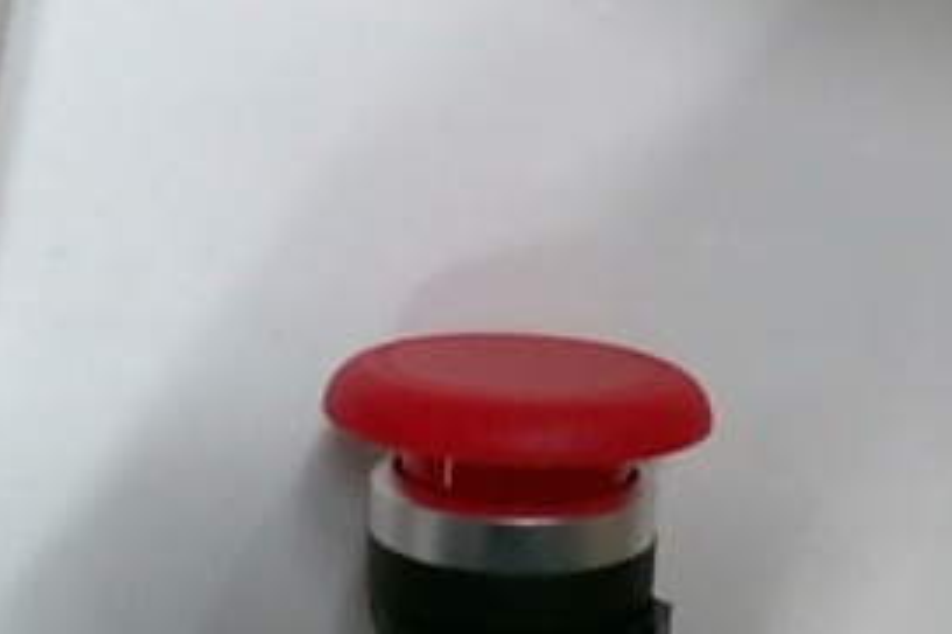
Quick question, how long is the red cap? Give it in mm.
Answer: 38
i need the depth for the red cap
Give it in mm.
Answer: 128
